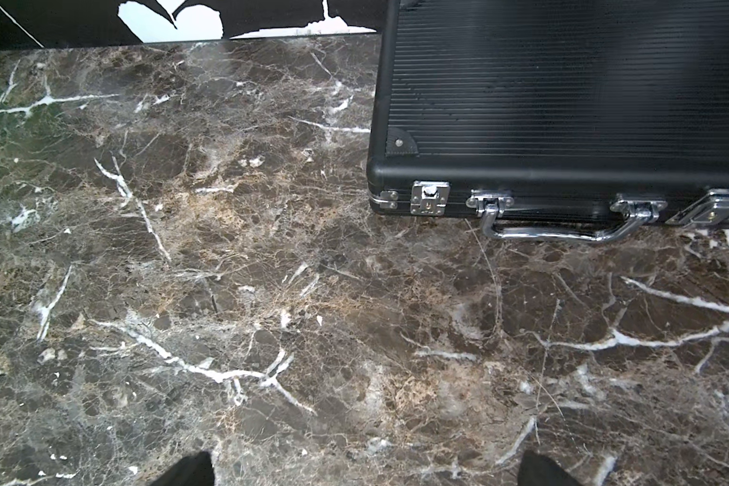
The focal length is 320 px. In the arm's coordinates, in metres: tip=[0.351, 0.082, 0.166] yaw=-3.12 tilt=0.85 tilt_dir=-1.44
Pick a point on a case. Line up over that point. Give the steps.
Case: pixel (574, 92)
Spot straight below the gripper: (389, 438)
Error right in the picture ≈ 0.151 m
Error up in the picture ≈ 0.232 m
Picture right, in the arm's axes = (cos(yaw), sin(yaw)) = (cos(-3.12), sin(-3.12)) = (-1.000, -0.022)
Picture up, in the arm's axes = (-sin(yaw), cos(yaw)) = (0.022, -1.000)
Move = error right · picture right + error up · picture up = 0.151 · (-1.000, -0.022) + 0.232 · (0.022, -1.000) = (-0.146, -0.235) m
Target = tip + move = (0.351, 0.082) + (-0.146, -0.235) = (0.205, -0.153) m
Distance to move = √((-0.146)² + (-0.235)²) = 0.277 m
Lined up to begin with (within 0.02 m)? 0.277 ≥ 0.02, so no
